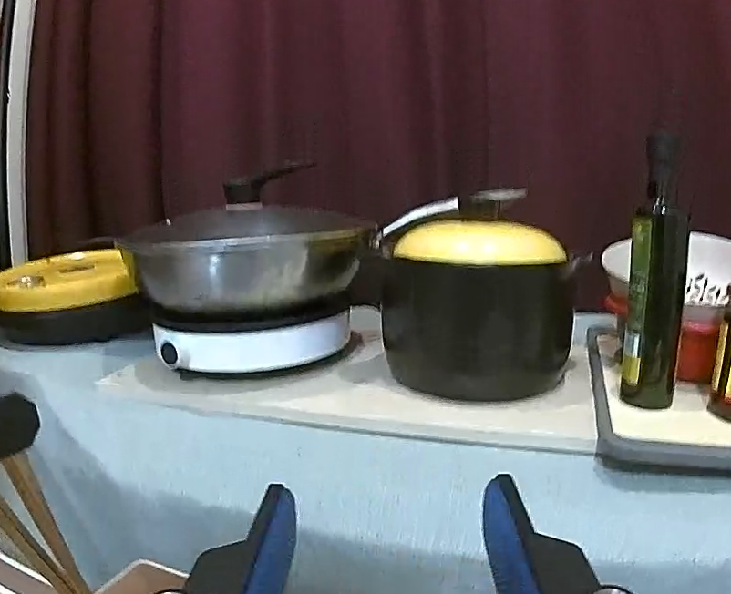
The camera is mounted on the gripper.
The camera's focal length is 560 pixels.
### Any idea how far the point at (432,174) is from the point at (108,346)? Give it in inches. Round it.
approx. 24 in

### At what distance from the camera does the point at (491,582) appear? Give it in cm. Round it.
approx. 39 cm

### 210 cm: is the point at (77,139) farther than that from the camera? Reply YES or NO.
NO

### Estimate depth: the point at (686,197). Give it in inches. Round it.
approx. 30 in

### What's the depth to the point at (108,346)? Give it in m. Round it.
approx. 0.71 m

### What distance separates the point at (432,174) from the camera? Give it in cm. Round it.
approx. 97 cm

